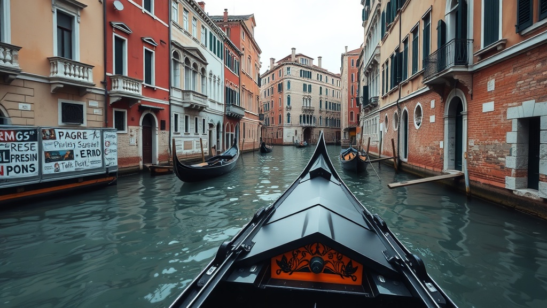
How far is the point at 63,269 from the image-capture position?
2.70 meters

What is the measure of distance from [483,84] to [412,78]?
3540 millimetres

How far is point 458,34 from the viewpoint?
5871mm

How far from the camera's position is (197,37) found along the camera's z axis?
1328cm

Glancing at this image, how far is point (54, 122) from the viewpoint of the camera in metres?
6.63

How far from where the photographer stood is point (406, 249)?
74.9 inches

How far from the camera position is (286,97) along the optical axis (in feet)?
117

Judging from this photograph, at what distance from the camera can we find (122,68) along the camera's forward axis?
342 inches

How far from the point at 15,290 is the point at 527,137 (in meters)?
6.16

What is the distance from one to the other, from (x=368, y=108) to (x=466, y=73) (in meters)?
10.9

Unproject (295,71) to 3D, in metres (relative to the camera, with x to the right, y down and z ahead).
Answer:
(2.59, -9.83, 35.28)

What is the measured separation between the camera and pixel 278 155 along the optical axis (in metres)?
19.3

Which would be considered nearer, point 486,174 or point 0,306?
point 0,306

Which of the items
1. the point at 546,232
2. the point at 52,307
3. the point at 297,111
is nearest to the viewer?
the point at 52,307

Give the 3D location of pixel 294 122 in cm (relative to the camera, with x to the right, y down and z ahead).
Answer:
(258, -388, 3597)

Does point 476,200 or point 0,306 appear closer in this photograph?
point 0,306

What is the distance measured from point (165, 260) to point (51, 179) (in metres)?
3.92

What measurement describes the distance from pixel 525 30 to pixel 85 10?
8.98m

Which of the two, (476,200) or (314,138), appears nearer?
(476,200)

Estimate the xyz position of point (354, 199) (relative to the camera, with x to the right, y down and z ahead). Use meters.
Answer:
(0.94, 0.53, 3.38)

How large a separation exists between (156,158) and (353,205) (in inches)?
342

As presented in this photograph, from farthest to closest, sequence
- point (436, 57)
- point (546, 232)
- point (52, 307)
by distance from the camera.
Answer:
point (436, 57) → point (546, 232) → point (52, 307)

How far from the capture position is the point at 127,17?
8.74 m
